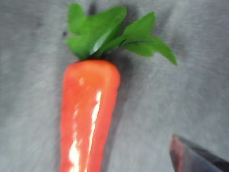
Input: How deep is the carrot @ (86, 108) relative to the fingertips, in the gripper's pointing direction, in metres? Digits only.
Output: 0.048
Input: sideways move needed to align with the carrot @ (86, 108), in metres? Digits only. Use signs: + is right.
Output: +0.004
